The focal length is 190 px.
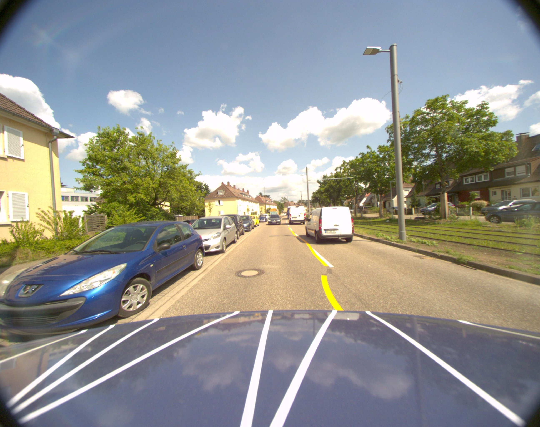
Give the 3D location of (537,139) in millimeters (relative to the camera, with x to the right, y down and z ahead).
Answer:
(33254, -9430, 23667)

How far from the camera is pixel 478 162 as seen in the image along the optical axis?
13061 mm

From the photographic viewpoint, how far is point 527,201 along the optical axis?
848 inches

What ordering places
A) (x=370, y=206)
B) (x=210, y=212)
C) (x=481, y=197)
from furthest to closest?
(x=370, y=206), (x=210, y=212), (x=481, y=197)

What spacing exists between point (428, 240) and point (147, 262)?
12379mm

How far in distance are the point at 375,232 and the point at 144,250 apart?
1507 centimetres

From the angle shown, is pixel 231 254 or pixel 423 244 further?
pixel 423 244

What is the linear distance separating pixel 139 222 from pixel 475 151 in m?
25.6

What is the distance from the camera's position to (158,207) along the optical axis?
21856 millimetres

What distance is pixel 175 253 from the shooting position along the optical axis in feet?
14.3

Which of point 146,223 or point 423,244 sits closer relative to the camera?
point 423,244

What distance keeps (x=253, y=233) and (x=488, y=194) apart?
32436 millimetres

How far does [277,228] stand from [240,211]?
110 feet

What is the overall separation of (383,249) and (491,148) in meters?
12.5

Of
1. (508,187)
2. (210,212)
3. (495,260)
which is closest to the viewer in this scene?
(495,260)

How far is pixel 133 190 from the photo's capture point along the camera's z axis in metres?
15.3

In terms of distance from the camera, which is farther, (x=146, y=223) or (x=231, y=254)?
(x=146, y=223)

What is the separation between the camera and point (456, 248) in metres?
7.98

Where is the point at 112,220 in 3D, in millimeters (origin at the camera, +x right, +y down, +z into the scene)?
(-11600, 368, 13869)

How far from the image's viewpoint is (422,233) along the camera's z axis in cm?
1277

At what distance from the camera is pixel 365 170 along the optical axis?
2758 cm

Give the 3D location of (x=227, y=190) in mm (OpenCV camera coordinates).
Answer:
(-11781, -6792, 51735)

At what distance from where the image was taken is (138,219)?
16.0m
